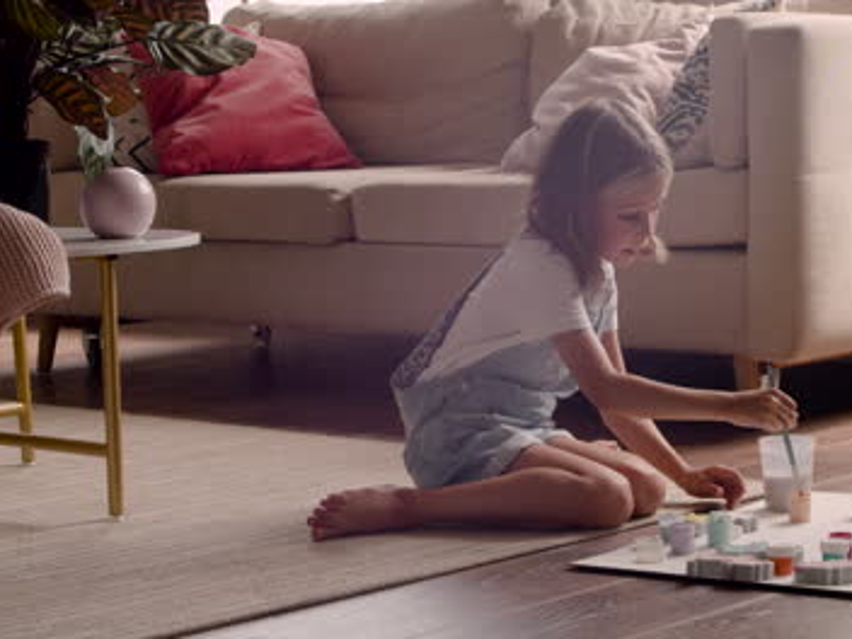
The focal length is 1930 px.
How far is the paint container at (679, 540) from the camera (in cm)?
235.4
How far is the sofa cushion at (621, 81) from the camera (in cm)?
371.7
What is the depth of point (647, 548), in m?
2.328
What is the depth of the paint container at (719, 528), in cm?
237.1
